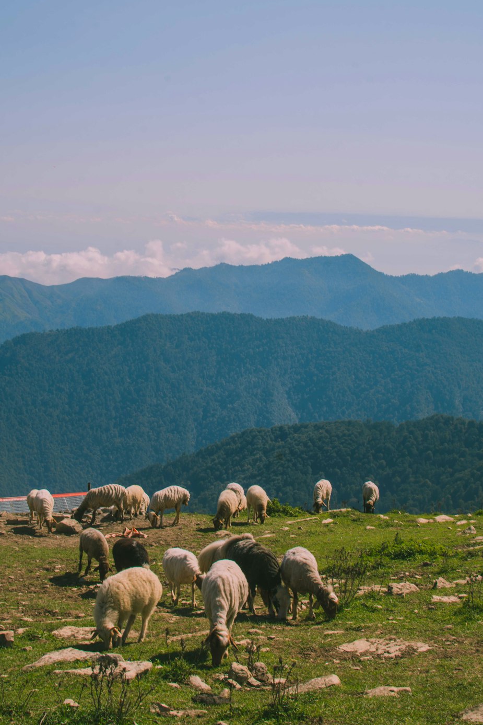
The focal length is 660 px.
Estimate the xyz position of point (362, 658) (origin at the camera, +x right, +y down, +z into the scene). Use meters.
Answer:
(1.94, 4.74, 10.67)

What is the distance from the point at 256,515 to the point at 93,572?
9.69 meters

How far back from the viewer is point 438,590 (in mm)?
14839

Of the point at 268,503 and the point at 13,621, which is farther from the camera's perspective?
the point at 268,503

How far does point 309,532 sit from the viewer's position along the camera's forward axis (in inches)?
917

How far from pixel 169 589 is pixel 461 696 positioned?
877 cm

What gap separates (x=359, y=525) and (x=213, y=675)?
16594 mm

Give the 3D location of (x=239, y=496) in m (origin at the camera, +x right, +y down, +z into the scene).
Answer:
(-0.06, 5.14, 25.29)

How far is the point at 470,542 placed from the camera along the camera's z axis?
20.4 m

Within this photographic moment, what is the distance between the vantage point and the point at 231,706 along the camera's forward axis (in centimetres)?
843

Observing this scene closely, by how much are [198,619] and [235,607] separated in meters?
2.00

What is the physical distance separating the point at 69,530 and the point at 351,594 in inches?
478

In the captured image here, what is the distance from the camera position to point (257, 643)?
11.5 m

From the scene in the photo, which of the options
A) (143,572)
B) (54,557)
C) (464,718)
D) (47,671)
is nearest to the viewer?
(464,718)

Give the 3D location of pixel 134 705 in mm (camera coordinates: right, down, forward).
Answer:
(-1293, 4157, 8068)

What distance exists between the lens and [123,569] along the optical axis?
15.3 metres

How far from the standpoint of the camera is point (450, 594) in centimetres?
1443

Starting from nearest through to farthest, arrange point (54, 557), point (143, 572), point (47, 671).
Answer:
point (47, 671) < point (143, 572) < point (54, 557)

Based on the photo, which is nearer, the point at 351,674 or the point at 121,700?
the point at 121,700

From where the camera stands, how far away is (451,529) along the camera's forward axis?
79.0 feet

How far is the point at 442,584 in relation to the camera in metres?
15.3

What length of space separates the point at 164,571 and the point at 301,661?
5.20m

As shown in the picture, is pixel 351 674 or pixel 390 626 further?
pixel 390 626
